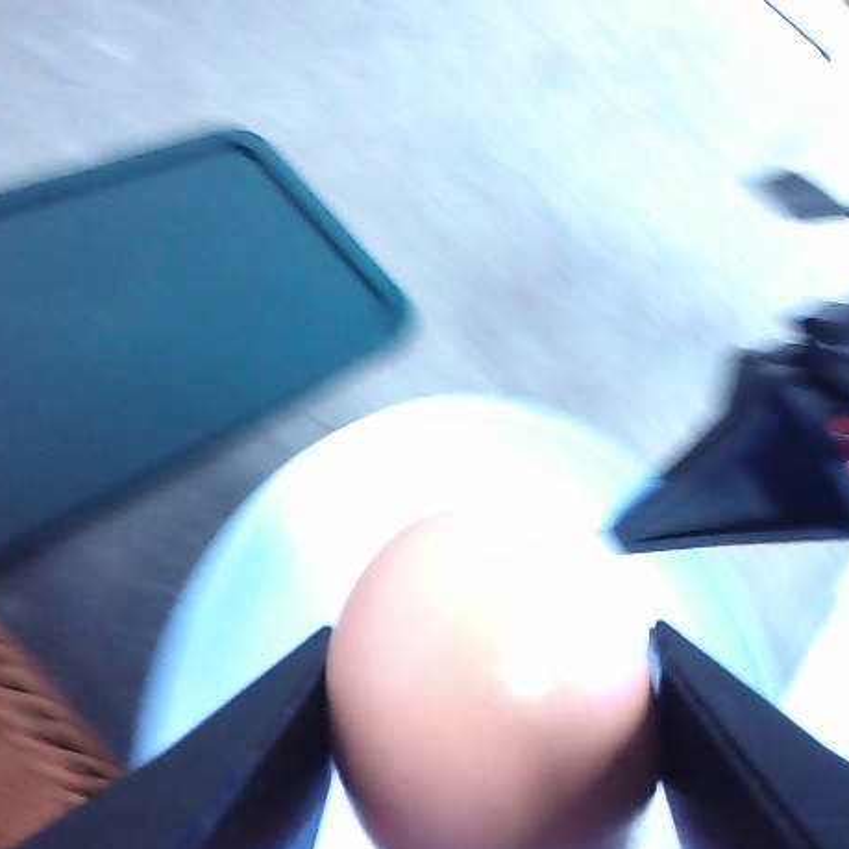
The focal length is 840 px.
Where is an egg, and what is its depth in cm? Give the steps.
Pixel: (489, 676)
Edge pixels: (330, 700), (650, 700)
Size in the image = 650 - 330 = 320 px
Real size ~ 4.0 cm
Depth = focal length * real size / size in the image = 840 * 4.0 / 320 = 10.5 cm
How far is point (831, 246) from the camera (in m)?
0.675
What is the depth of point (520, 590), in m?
0.102
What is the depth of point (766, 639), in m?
0.444
